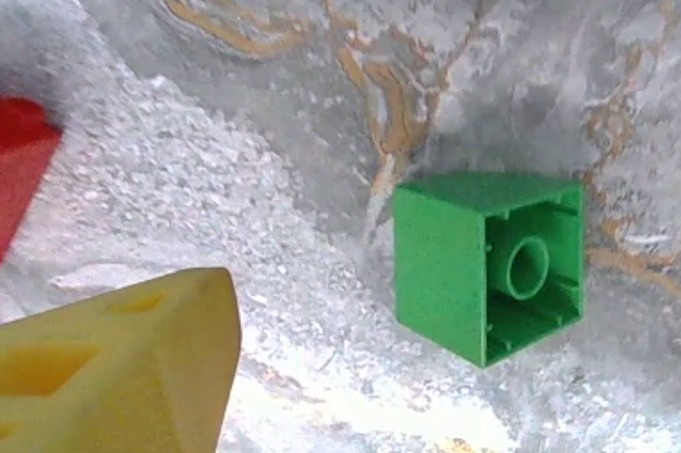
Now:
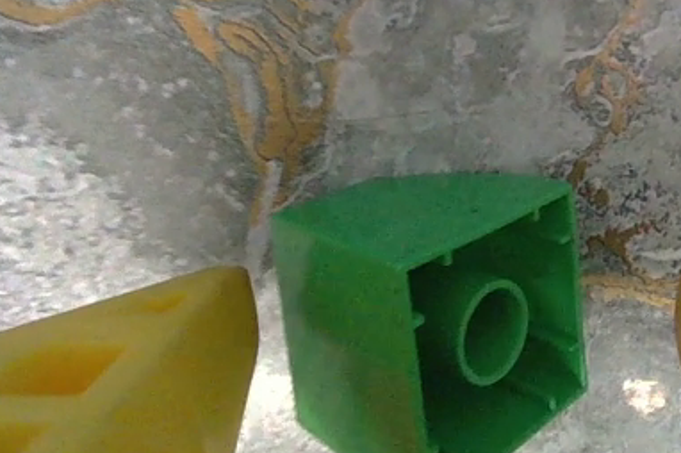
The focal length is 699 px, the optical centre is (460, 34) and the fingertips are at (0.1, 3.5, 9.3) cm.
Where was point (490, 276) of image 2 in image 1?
[529, 233]
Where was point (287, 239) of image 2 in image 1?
[403, 202]
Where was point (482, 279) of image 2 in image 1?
[524, 234]
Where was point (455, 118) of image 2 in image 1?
[510, 137]
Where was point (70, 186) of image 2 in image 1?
[258, 158]
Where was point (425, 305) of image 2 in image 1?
[491, 241]
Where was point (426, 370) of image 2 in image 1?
[488, 281]
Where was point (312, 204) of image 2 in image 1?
[415, 182]
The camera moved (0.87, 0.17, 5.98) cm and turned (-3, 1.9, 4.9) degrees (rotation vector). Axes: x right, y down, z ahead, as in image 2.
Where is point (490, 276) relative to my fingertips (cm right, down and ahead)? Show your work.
Match in image 1: (529, 233)
Lens distortion: small
Corrected for the turn = (529, 233) rotated by (3, -1.9, -4.9) degrees = (520, 188)
Shift in y = 188 - 276 = -88 px
Pixels from centre = 188 - 34 = 154 px
Depth = (focal length * move down - pixels from centre * move ahead) / shift = (699 * 0.17 - 154 * 5.98) / (-88) = (118.83 - 920.92) / (-88) = -802.09 / (-88) = 9.1 cm
Right of the camera = (x - centre x) * depth / focal length = (490 - 460) * 9.1 / 699 = 0.4 cm
Down from the camera = (y - centre y) * depth / focal length = (276 - 34) * 9.1 / 699 = 3.2 cm
Offset = (right, down, depth) - fingertips = (0.4, 3.2, 9.1) - (0.1, 3.5, 9.3) = (0.3, -0.3, -0.2) cm
Between the fingers? yes
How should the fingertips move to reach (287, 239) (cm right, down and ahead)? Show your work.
Match in image 1: (403, 202)
Lens distortion: small
Corrected for the turn = (403, 202) rotated by (3, -1.9, -4.9) degrees = (393, 169)
Shift in x = 393 - 287 = 106 px
Pixels from centre = 393 - 460 = -67 px
Depth = (focal length * move right - pixels from centre * move ahead) / shift = (699 * 0.87 - (-67) * 5.98) / 106 = (608.13 - (-400.66)) / 106 = 1008.79 / 106 = 9.5 cm
Right of the camera = (x - centre x) * depth / focal length = (287 - 460) * 9.5 / 699 = -2.4 cm
Down from the camera = (y - centre y) * depth / focal length = (239 - 34) * 9.5 / 699 = 2.8 cm
Offset = (right, down, depth) - fingertips = (-2.4, 2.8, 9.5) - (0.1, 3.5, 9.3) = (-2.5, -0.7, 0.2) cm
Between the fingers? maybe
